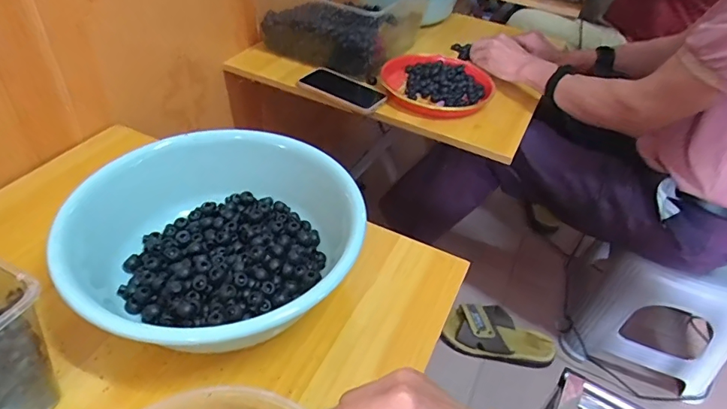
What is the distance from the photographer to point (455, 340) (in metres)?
1.047

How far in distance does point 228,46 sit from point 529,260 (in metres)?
0.916

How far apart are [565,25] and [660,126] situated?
0.788 metres

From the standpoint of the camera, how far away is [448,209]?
1.062 meters

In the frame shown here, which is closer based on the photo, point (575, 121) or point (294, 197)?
point (294, 197)

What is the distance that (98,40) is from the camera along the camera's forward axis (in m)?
0.674

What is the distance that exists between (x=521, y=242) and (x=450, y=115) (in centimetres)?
60.8

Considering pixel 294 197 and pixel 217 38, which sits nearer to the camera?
pixel 294 197

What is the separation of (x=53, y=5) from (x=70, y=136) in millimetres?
187

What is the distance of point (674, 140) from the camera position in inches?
28.89

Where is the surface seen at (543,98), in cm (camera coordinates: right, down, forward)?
(32.8, -19.2, 86.0)

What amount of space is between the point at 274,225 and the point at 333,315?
13.4cm

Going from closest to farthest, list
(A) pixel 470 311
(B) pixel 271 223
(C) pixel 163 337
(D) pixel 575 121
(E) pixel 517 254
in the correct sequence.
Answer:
1. (C) pixel 163 337
2. (B) pixel 271 223
3. (D) pixel 575 121
4. (A) pixel 470 311
5. (E) pixel 517 254

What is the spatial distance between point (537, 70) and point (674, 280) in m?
0.471

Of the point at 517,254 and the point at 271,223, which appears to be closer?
the point at 271,223

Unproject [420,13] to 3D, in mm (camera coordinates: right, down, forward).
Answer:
(128, -424, 1051)

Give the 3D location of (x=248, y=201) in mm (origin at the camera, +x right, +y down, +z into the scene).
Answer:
(-150, -4, 619)

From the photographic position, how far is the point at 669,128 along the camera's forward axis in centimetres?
72.3

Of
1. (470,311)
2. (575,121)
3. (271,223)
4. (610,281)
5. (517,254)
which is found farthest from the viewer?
(517,254)

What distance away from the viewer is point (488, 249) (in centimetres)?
126.0

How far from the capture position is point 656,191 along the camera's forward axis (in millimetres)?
793

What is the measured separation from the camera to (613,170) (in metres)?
0.828

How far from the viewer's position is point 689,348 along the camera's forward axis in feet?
3.805
